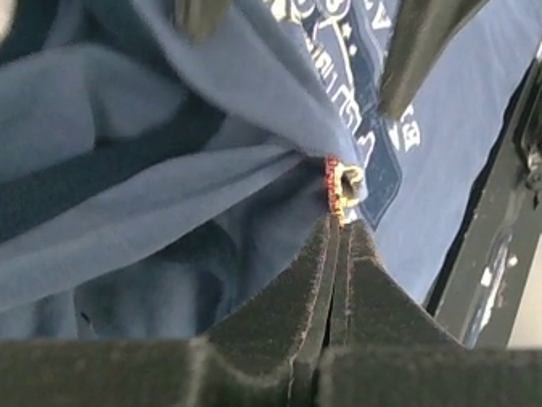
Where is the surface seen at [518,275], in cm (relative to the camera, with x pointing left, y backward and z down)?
(-22.0, -54.2, 6.5)

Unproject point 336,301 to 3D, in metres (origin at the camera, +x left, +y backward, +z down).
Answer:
(-0.010, -0.096, 0.015)

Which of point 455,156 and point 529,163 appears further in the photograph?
point 529,163

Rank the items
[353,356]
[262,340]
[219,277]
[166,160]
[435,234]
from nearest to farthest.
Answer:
[353,356]
[262,340]
[166,160]
[219,277]
[435,234]

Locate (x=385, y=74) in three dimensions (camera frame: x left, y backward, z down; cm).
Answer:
(-2.6, -14.2, -3.0)

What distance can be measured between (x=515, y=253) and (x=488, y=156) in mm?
94

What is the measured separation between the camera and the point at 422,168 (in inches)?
15.95

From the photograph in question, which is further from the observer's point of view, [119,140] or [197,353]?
[119,140]

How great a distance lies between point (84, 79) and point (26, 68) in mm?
15

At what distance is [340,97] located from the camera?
1.104 ft

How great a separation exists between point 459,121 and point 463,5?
0.305m

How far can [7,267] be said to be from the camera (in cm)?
16.6

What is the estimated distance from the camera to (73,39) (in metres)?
0.207

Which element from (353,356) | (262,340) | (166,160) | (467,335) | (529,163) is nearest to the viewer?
(353,356)

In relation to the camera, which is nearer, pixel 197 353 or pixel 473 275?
pixel 197 353

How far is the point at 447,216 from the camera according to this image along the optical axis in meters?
0.432

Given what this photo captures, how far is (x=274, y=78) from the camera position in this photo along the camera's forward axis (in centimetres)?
17.3

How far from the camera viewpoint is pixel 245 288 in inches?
9.46

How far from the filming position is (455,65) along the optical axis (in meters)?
0.443

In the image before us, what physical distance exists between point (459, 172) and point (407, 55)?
327 millimetres

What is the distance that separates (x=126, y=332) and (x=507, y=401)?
0.682ft

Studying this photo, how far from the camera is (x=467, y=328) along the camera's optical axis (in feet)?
1.544

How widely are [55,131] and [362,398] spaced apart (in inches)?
6.65
